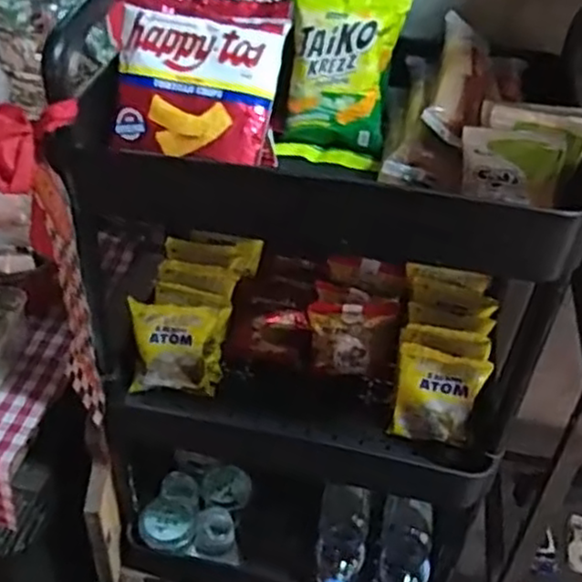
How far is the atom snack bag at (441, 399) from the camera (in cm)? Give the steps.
Edge pixels: (398, 350), (492, 372)
Physical size ~ 10.1 cm
Size in the image = sqrt((492 - 398)**2 + (372 - 350)**2) = 97 px
Focal length ~ 710 px
Depth = focal length * physical size / size in the image = 710 * 10.1 / 97 = 73.9 cm
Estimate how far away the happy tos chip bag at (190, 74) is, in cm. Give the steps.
Edge pixels: (118, 75), (276, 94)
Physical size ~ 13.5 cm
Size in the image = sqrt((276 - 118)**2 + (94 - 75)**2) = 159 px
Depth = focal length * physical size / size in the image = 710 * 13.5 / 159 = 60.3 cm
